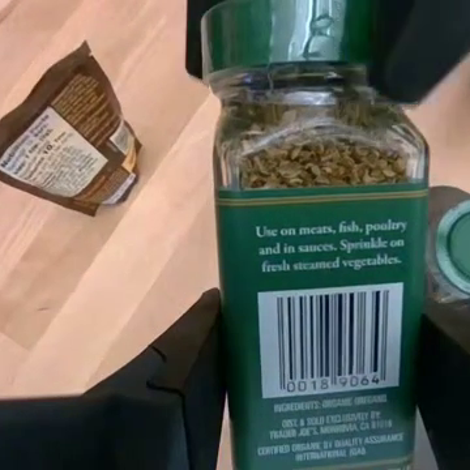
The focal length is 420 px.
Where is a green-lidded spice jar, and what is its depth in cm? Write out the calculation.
Location: (320, 223)
Endpoints: (219, 241), (426, 227)
Size in the image = √((426 - 219)² + (241 - 227)²) = 207 px
True size ≈ 4.1 cm
Distance from the camera = focal length × true size / size in the image = 420 × 4.1 / 207 = 8.3 cm
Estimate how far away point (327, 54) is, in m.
0.07
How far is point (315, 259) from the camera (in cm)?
8.1
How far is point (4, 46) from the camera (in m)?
0.34
